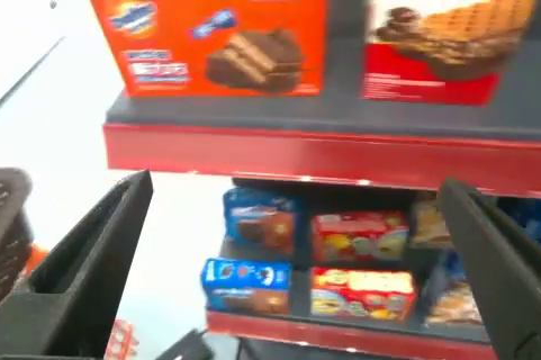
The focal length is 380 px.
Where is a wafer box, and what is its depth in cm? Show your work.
Position in the image: (441, 44)
Edges: (366, 52), (514, 52)
Span in pixels = 514 − 366 = 148 px
Physical span ≈ 9.7 cm
Distance = focal length × physical span ÷ span in pixels = 380 × 9.7 ÷ 148 = 24.9 cm
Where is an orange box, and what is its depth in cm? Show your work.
Position in the image: (194, 46)
Edges: (110, 47), (323, 47)
Span in pixels = 323 − 110 = 213 px
Physical span ≈ 16.8 cm
Distance = focal length × physical span ÷ span in pixels = 380 × 16.8 ÷ 213 = 30.0 cm
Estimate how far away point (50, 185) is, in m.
1.470
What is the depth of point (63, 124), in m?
1.676
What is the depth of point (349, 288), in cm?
53.8
